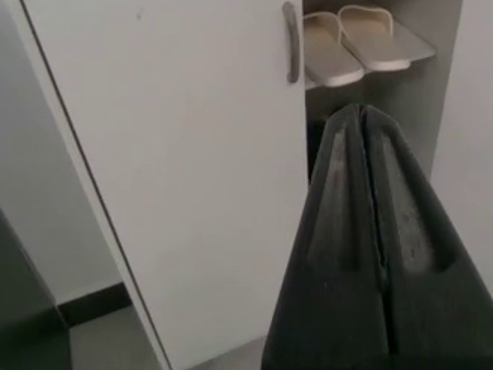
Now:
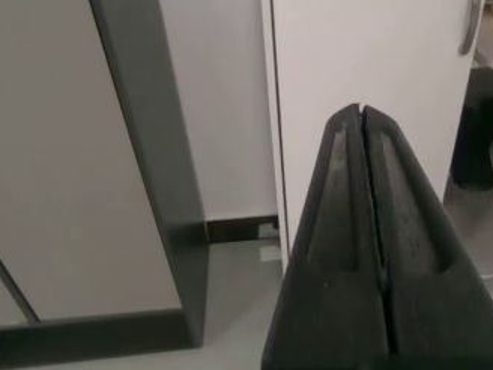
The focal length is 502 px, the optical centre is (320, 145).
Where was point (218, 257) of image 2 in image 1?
[82, 341]
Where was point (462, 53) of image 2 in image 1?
[291, 81]
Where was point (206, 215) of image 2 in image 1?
[56, 299]
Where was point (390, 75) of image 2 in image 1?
[216, 119]
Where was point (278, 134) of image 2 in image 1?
[100, 211]
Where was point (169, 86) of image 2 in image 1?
out of view
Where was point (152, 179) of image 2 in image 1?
out of view
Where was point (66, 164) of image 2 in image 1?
out of view
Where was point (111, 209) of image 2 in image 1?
out of view
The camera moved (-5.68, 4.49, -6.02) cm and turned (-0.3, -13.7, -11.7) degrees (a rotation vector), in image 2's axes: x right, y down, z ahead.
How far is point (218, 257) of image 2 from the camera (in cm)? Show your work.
Match in image 1: (82, 341)
Lens distortion: small
Corrected for the turn = (82, 341) rotated by (0.3, 13.7, 11.7) degrees = (185, 285)
Shift in x = 185 - 218 = -33 px
Pixels from centre = 185 - 320 = -135 px
Depth = (focal length * move right - pixels from centre * move ahead) / shift = (502 * (-5.68) - (-135) * (-6.02)) / (-33) = (-2851.36 - 812.7) / (-33) = -3664.06 / (-33) = 111.0 cm
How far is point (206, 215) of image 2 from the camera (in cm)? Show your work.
Match in image 1: (56, 299)
Lens distortion: small
Corrected for the turn = (56, 299) rotated by (0.3, 13.7, 11.7) degrees = (172, 242)
Shift in x = 172 - 206 = -34 px
Pixels from centre = 172 - 320 = -148 px
Depth = (focal length * move right - pixels from centre * move ahead) / shift = (502 * (-5.68) - (-148) * (-6.02)) / (-34) = (-2851.36 - 890.96) / (-34) = -3742.32 / (-34) = 110.1 cm
